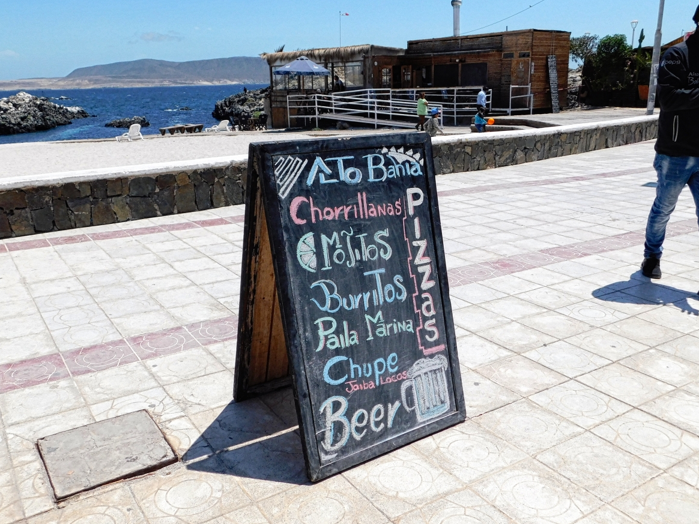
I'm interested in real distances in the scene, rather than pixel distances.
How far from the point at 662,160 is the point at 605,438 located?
2833 mm

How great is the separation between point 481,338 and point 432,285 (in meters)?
1.33

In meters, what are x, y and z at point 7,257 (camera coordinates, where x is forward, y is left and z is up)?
(6.44, 3.53, 0.04)

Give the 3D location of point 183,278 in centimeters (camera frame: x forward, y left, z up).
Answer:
(570, 151, -15)

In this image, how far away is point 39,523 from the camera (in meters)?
2.57

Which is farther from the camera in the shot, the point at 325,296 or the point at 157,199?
the point at 157,199

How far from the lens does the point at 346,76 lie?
29.2 metres

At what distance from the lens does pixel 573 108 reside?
91.6ft

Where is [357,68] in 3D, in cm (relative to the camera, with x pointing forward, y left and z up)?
(2847, -34, 880)

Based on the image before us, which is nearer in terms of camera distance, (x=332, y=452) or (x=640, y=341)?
(x=332, y=452)

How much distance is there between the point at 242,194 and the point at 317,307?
636 cm

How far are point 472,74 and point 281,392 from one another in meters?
25.0

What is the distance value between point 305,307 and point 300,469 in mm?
781

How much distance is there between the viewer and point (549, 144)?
13192mm

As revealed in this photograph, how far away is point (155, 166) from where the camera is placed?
817 cm

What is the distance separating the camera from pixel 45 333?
4.50 meters

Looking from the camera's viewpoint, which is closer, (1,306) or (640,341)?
(640,341)

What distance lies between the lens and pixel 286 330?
9.03 ft

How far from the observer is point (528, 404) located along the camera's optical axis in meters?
3.48

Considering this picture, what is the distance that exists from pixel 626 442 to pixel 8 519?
284 centimetres

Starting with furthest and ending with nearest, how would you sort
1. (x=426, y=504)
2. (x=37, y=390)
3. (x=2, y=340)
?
(x=2, y=340) → (x=37, y=390) → (x=426, y=504)

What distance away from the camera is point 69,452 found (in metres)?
3.05

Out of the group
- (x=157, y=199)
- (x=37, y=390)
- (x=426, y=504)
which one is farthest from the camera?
(x=157, y=199)
